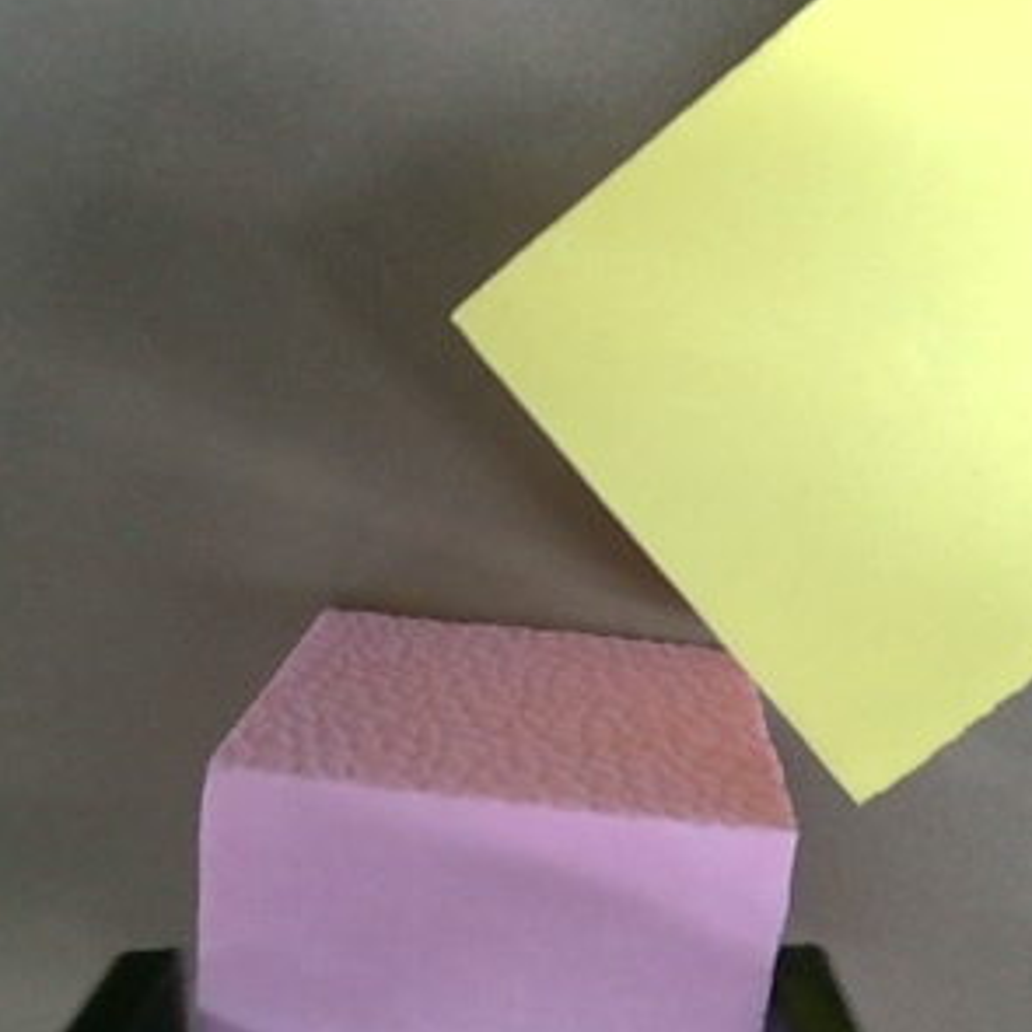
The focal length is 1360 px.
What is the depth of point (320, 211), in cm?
17.4
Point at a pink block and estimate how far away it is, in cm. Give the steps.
Position in the image: (502, 844)
Edges: (202, 942), (762, 1006)
Apparent size = √((762 - 202)² + (1006 - 942)²) = 564 px
True size ≈ 5.6 cm
Depth = focal length × true size / apparent size = 1360 × 5.6 / 564 = 13.5 cm
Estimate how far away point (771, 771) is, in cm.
14.4
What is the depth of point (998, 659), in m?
0.12
